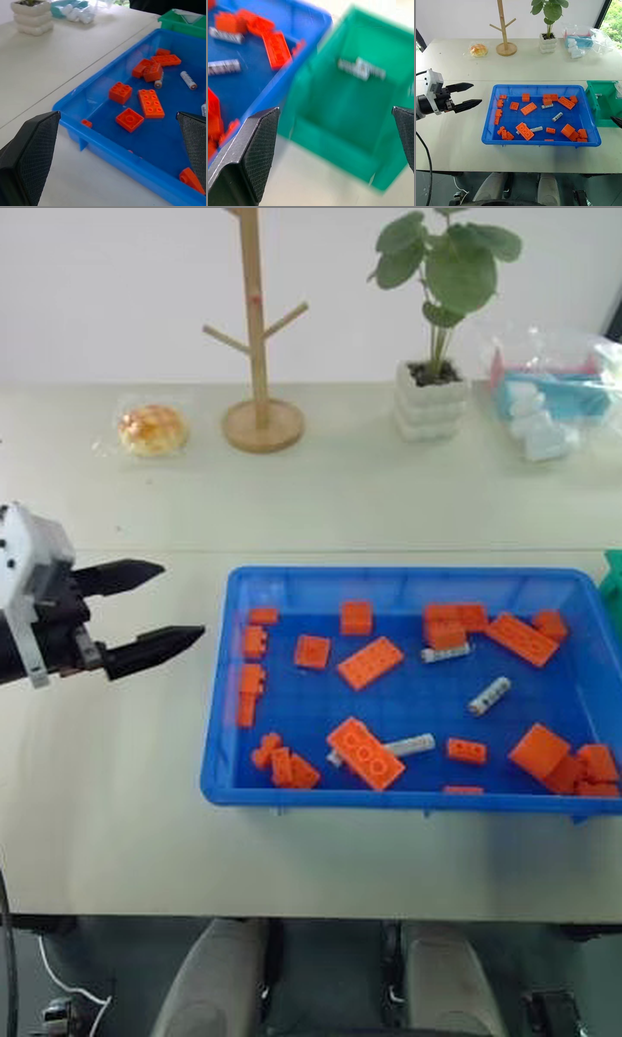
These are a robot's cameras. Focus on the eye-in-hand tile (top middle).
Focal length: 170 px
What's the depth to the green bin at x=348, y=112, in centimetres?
21.6
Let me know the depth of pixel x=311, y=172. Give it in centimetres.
17.0
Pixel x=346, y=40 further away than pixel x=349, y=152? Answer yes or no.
Yes
